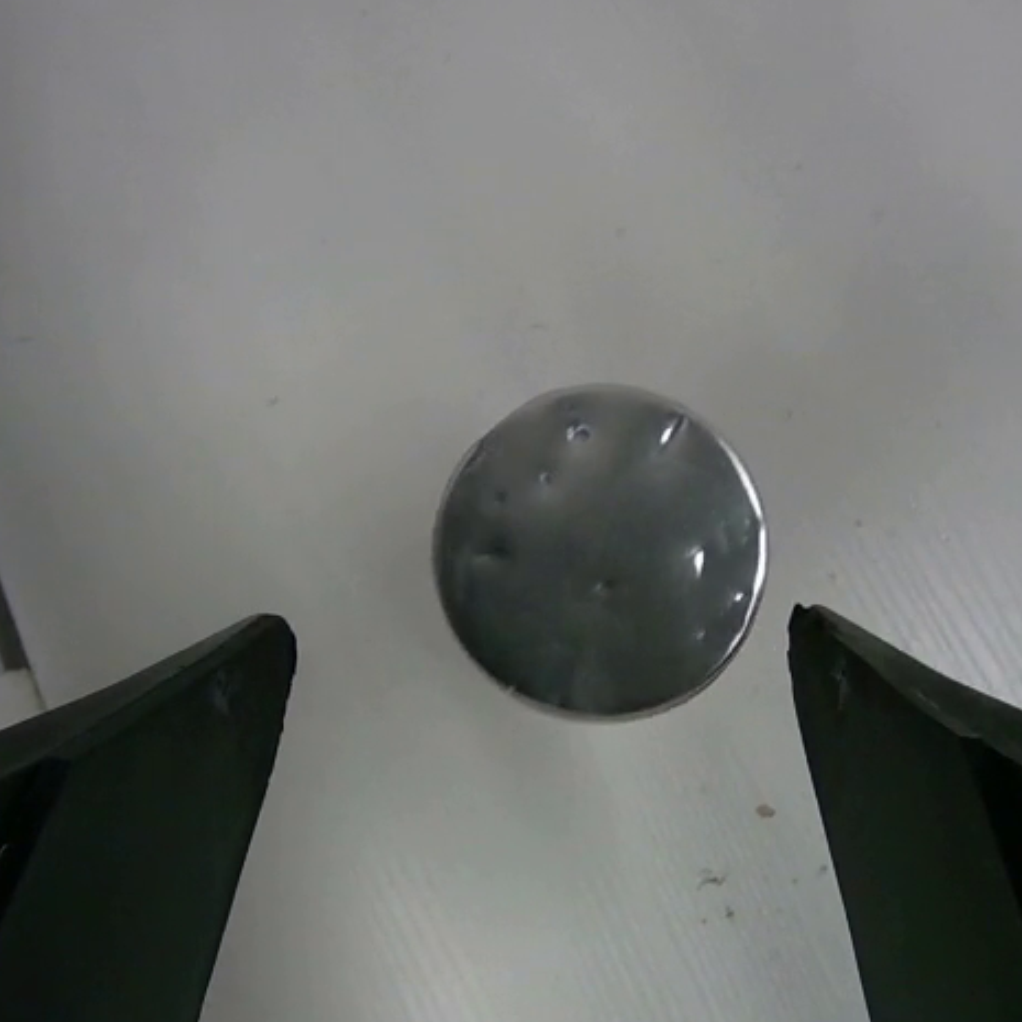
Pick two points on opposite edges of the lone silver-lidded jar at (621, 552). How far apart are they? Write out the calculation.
True size: about 5.6 cm
Endpoints: (434, 552), (765, 552)
Size in pixels = 765 - 434 = 331 px
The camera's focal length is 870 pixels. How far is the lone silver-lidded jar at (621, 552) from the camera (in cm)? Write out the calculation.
Distance from the camera = focal length * true size / size in pixels = 870 * 5.6 / 331 = 14.7 cm
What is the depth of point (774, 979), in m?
0.265
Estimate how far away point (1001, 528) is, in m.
0.282
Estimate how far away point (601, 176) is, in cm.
31.4
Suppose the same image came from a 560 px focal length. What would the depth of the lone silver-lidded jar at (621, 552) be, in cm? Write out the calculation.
Distance from the camera = focal length * true size / size in pixels = 560 * 5.6 / 331 = 9.5 cm
